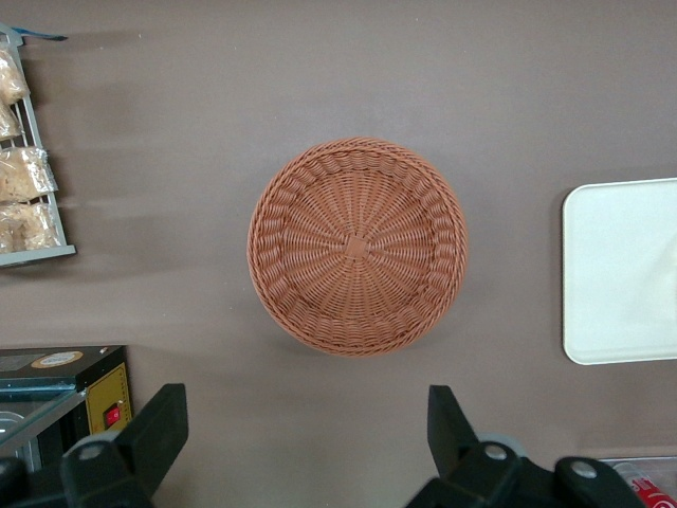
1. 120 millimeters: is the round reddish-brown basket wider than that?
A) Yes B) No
A)
